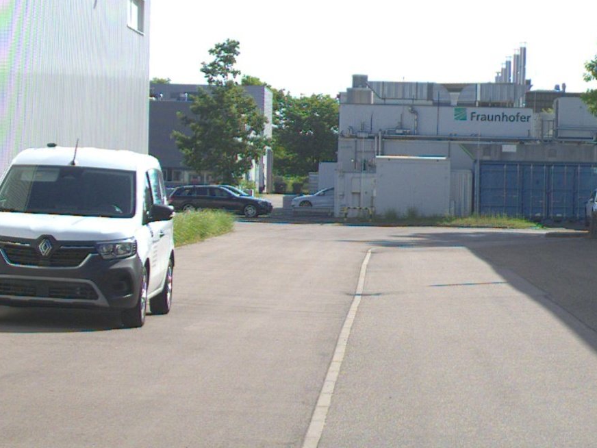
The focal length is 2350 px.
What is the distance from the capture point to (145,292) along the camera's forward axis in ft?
76.3

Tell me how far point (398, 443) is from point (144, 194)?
1157 cm

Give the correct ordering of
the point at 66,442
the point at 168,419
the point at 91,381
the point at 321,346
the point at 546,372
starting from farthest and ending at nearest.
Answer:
the point at 321,346
the point at 546,372
the point at 91,381
the point at 168,419
the point at 66,442

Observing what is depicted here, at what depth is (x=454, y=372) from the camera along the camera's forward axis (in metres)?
19.3

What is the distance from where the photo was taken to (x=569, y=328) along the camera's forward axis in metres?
24.7

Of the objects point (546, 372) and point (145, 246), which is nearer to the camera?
point (546, 372)

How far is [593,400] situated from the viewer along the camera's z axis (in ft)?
54.7

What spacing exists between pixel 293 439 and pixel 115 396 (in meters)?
2.58

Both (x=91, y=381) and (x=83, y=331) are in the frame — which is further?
(x=83, y=331)

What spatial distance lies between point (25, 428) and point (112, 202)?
1119 cm

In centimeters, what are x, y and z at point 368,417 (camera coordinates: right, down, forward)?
(48, 131, 1602)

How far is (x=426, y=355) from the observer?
2135 cm

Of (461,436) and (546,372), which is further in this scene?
(546,372)

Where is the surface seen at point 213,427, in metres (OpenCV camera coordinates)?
(-0.54, 1.31, 15.22)

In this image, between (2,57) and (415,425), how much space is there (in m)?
27.3

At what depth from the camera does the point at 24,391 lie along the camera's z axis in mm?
16853

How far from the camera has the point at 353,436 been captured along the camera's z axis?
1496 cm

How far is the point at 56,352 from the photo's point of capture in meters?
20.4

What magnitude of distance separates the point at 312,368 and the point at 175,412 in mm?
3861

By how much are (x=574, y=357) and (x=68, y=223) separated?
563 cm

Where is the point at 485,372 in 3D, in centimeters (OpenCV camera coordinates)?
(154, 121, 1927)

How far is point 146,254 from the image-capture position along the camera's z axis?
23.5 m

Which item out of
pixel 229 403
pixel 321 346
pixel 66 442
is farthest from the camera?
pixel 321 346
